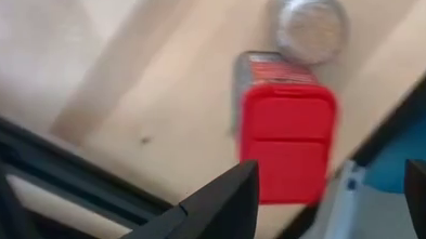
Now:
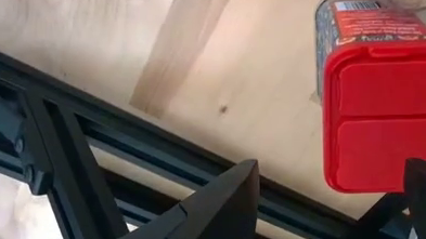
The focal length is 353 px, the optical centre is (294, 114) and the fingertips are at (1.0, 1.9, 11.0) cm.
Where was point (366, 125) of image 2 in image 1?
[274, 146]
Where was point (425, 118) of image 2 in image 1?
[314, 142]
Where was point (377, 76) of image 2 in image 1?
[281, 108]
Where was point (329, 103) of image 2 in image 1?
[244, 127]
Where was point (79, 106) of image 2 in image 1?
out of view
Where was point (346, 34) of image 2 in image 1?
[258, 77]
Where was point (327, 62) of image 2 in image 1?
[243, 96]
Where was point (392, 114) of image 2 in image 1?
[291, 137]
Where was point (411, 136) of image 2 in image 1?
[305, 156]
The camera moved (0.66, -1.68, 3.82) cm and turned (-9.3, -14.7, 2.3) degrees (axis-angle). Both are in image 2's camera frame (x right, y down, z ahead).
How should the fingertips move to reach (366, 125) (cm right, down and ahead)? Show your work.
Same point in image 1: (274, 146)
Lens distortion: small
Corrected for the turn = (274, 146) rotated by (9.3, 14.7, -2.3) degrees = (366, 87)
Parallax in y = 87 - 125 = -38 px
Pixels from centre = 87 - 114 = -27 px
Depth = (focal length × move down - pixels from centre × move ahead) / parallax = (353 × (-1.68) - (-27) × 3.82) / (-38) = (-593.04 - (-103.14)) / (-38) = -489.9 / (-38) = 12.9 cm
Right of the camera = (x - centre x) × depth / focal length = (366 - 294) × 12.9 / 353 = 2.6 cm
Down from the camera = (y - centre y) × depth / focal length = (125 - 114) × 12.9 / 353 = 0.4 cm
Offset = (right, down, depth) - fingertips = (2.6, 0.4, 12.9) - (1.0, 1.9, 11.0) = (1.6, -1.5, 1.9) cm
Would closing now pinch that exact spot? no
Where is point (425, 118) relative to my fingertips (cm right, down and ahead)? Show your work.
Same point in image 1: (314, 142)
Lens distortion: small
Corrected for the turn = (314, 142) rotated by (9.3, 14.7, -2.3) degrees = (409, 81)
Parallax in y = 81 - 118 = -37 px
Pixels from centre = 81 - 114 = -33 px
Depth = (focal length × move down - pixels from centre × move ahead) / parallax = (353 × (-1.68) - (-33) × 3.82) / (-37) = (-593.04 - (-126.06)) / (-37) = -466.98 / (-37) = 12.6 cm
Right of the camera = (x - centre x) × depth / focal length = (425 - 294) × 12.6 / 353 = 4.7 cm
Down from the camera = (y - centre y) × depth / focal length = (118 - 114) × 12.6 / 353 = 0.1 cm
Offset = (right, down, depth) - fingertips = (4.7, 0.1, 12.6) - (1.0, 1.9, 11.0) = (3.7, -1.8, 1.6) cm
Would closing now pinch that exact spot? no
